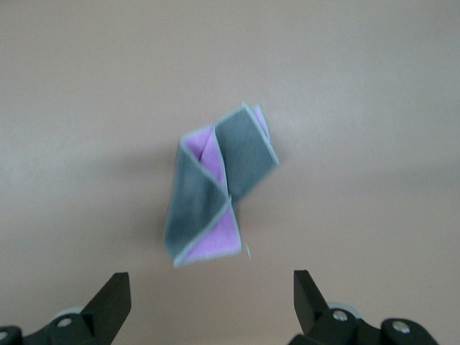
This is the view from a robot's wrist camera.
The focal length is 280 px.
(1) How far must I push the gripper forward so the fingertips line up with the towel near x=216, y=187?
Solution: 23.0 cm.
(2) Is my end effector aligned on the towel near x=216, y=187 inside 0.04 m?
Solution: Yes.
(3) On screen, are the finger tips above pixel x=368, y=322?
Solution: Yes.
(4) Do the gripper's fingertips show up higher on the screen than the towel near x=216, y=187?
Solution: No.
